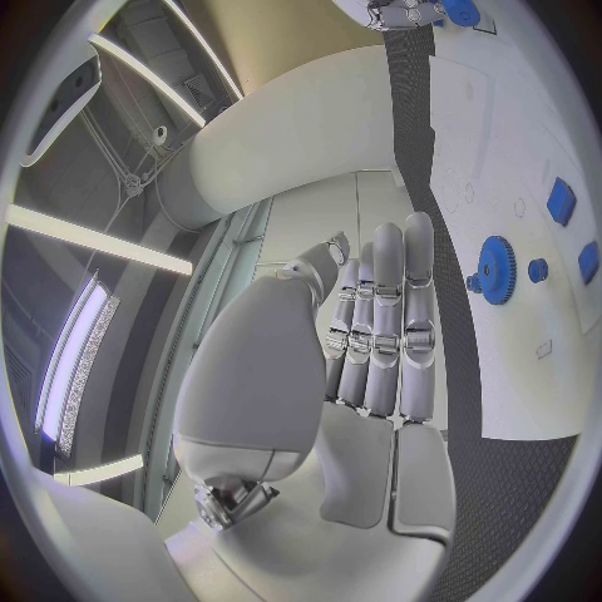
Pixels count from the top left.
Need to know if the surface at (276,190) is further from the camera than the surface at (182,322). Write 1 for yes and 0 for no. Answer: 0
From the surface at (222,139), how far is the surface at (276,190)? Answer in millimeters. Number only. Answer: 534
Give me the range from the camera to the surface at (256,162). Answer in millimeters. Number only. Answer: 1069
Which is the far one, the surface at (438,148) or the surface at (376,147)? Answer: surface at (376,147)
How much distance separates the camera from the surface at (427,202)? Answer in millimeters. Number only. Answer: 302
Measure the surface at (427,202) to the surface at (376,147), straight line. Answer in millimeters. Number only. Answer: 837
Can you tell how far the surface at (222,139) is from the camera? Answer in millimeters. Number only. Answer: 961
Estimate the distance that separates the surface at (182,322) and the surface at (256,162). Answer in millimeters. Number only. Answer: 1477
